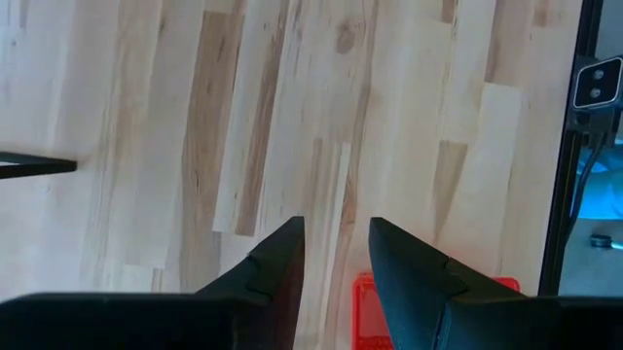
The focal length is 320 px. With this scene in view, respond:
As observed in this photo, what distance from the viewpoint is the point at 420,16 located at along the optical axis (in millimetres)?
336

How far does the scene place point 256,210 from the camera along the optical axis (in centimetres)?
33.4

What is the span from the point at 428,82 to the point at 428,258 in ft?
1.001

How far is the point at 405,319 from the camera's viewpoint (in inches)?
3.02

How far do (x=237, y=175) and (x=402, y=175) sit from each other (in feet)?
0.578

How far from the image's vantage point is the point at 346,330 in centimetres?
33.9

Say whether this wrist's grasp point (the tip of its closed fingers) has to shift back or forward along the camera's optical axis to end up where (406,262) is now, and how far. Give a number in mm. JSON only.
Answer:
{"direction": "back", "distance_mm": 35}

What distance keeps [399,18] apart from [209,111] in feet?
0.739

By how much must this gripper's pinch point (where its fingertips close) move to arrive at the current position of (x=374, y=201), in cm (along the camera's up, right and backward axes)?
(-0.7, 5.5, -22.8)

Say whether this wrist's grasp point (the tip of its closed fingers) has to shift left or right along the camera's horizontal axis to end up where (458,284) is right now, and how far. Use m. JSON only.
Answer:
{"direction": "right", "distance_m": 0.019}

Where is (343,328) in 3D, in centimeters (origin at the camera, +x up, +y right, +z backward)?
(-16.3, 3.2, -33.9)

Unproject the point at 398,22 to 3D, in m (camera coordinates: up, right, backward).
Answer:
(0.166, 0.091, -0.336)

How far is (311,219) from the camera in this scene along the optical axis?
33.6 cm

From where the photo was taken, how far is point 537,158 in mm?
341

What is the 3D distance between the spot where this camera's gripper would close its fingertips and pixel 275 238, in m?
0.032

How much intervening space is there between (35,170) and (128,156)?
0.076 m

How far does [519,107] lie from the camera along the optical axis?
34.0cm

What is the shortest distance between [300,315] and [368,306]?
0.074 meters

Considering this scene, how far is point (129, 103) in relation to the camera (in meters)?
0.329

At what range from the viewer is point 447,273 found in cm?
6.7

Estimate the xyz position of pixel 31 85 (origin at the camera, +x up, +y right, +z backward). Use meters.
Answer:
(0.097, -0.295, -0.326)
